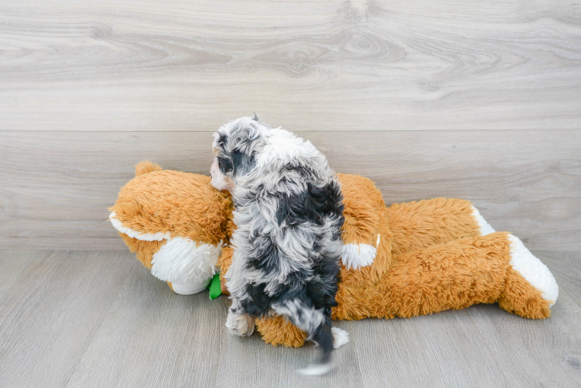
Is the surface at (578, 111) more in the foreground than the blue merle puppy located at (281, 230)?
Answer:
No
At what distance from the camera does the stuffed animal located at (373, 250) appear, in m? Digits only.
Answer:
0.677
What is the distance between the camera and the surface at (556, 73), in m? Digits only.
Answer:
0.796
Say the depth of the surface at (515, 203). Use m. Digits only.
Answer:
0.866
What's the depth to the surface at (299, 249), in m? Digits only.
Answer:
0.595
